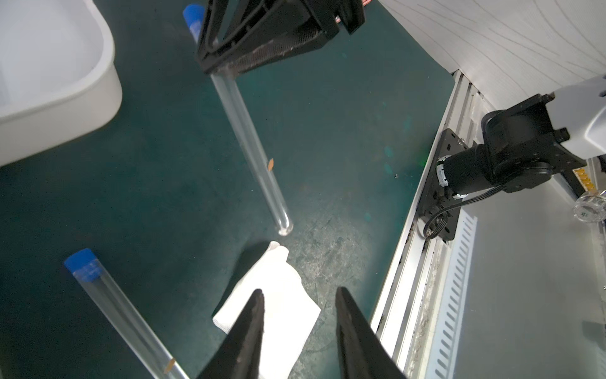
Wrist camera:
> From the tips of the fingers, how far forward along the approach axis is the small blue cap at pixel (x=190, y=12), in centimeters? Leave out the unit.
11.1
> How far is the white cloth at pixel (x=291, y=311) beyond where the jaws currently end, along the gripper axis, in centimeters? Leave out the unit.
7.2
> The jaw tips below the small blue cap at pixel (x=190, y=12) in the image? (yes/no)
Yes.
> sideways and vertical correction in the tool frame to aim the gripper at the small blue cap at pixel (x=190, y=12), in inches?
2.8 to the left, then 4.7 up
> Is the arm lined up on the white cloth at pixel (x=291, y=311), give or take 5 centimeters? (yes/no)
No.
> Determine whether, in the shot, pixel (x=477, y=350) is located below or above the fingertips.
Below.
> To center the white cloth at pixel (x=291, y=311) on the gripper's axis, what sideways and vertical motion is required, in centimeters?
0.8 to the left, then 11.3 down
